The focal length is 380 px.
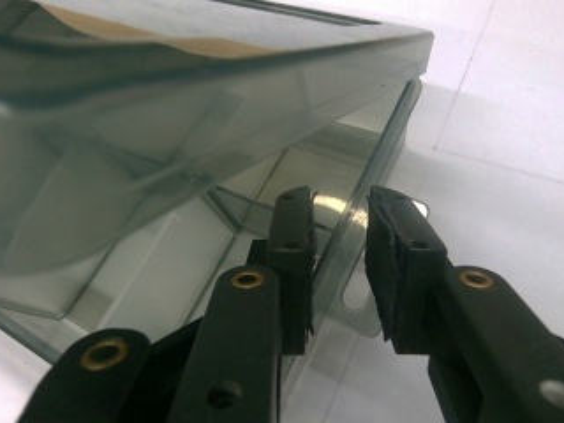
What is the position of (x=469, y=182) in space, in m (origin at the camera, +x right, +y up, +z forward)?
(0.073, 0.011, 0.143)

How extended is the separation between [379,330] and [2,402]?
14.2cm

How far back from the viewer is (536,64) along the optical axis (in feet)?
0.522

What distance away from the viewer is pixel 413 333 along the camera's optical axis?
7.7 cm

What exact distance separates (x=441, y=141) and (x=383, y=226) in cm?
8.8

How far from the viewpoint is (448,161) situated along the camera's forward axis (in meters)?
0.149

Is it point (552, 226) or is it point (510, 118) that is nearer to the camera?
point (552, 226)

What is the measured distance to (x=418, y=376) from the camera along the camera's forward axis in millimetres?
120

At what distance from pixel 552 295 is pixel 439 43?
122mm

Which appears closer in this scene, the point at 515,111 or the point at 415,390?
the point at 415,390

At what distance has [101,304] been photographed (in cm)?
15.8

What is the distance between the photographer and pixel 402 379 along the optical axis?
12.0cm

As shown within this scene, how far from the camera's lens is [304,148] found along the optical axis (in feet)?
0.546

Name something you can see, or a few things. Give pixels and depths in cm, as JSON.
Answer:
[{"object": "end wall", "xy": [369, 166], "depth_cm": 9.4}]

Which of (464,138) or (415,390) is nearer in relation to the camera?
(415,390)

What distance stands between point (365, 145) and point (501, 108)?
59mm

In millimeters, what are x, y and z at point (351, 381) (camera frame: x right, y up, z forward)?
(23, -56, 124)

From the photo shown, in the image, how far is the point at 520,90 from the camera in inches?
6.12
